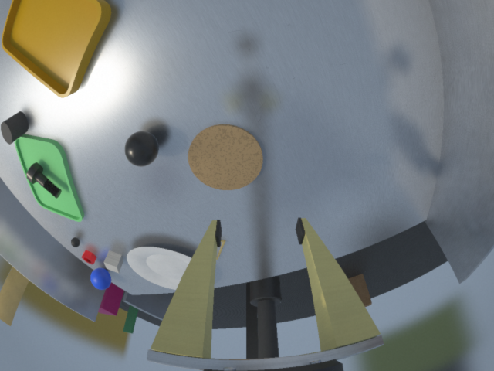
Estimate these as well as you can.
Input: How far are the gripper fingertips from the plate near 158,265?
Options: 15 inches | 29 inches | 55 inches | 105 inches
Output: 15 inches
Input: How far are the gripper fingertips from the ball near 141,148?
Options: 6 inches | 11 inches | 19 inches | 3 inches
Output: 6 inches
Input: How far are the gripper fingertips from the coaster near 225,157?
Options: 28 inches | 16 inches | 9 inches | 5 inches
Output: 5 inches
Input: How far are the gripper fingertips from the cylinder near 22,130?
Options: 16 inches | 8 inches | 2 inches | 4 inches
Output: 16 inches
